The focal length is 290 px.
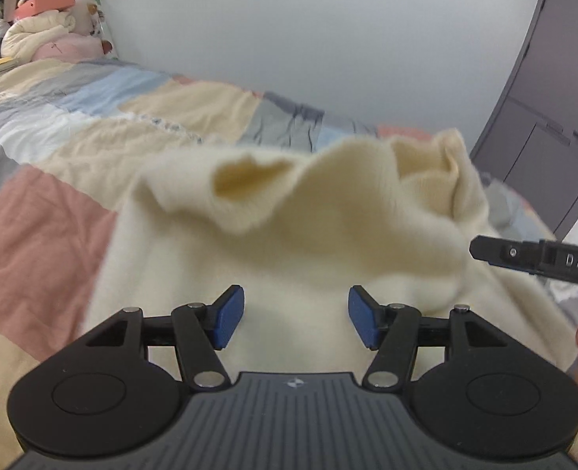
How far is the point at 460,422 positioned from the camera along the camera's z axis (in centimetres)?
4.3

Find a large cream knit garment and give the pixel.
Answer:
(297,228)

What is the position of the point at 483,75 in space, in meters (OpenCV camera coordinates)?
(1.167, -0.947, 1.300)

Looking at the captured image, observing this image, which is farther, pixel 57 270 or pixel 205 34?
pixel 205 34

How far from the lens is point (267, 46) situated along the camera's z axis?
4.388ft

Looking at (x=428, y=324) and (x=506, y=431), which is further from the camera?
(x=428, y=324)

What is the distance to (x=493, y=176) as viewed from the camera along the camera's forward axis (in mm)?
1410

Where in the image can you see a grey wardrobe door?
(552, 114)

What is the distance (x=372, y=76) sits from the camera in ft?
4.612

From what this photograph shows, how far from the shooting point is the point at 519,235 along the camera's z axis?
52.5 cm

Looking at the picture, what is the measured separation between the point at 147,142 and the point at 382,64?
4.733 ft

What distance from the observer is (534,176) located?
3.574 ft

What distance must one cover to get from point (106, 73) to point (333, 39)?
1.196 metres

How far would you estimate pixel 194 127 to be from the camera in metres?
0.458

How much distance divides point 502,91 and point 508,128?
27.2 centimetres

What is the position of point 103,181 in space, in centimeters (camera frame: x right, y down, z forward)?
(-21.4, -6.0, 28.9)

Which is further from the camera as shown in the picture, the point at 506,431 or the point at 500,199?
the point at 500,199

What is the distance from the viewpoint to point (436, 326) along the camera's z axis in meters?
0.091

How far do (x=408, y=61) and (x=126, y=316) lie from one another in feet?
5.682

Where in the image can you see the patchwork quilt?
[42,236]
